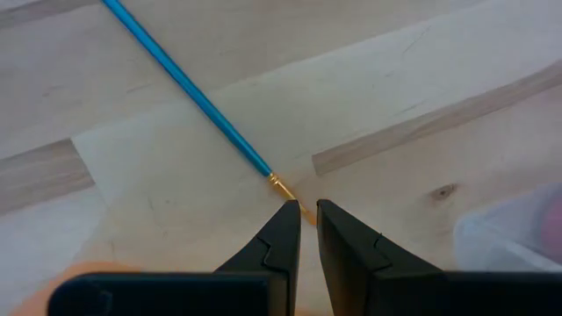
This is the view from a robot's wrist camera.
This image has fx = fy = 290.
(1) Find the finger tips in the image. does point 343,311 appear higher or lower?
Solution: lower
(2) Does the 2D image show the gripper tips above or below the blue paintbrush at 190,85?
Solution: below
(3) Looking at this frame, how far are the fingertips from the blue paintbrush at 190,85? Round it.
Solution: 7cm
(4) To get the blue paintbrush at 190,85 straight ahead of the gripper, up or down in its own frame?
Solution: up
